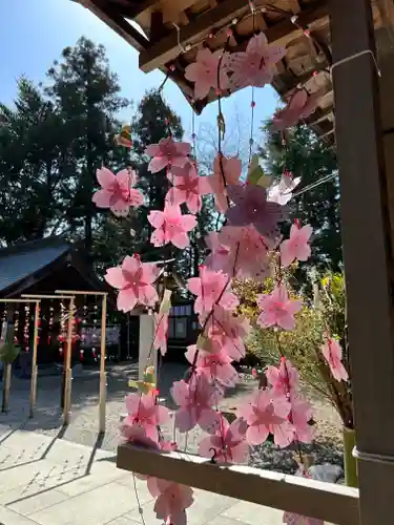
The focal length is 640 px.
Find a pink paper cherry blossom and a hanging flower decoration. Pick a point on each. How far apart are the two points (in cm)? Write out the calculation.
Pink paper cherry blossom: pixel (240, 252), depth ≈ 121.1 cm
Hanging flower decoration: pixel (215, 282), depth ≈ 128.3 cm
Difference across the image ≈ 7.5 cm
Depth difference = 128.3 − 121.1 = 7.2 cm
Total distance = √(difference across the image² + depth difference²) = √(7.5² + 7.2²) = 10.4 cm
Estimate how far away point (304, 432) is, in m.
1.282
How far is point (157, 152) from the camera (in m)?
1.320
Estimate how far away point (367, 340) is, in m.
1.164
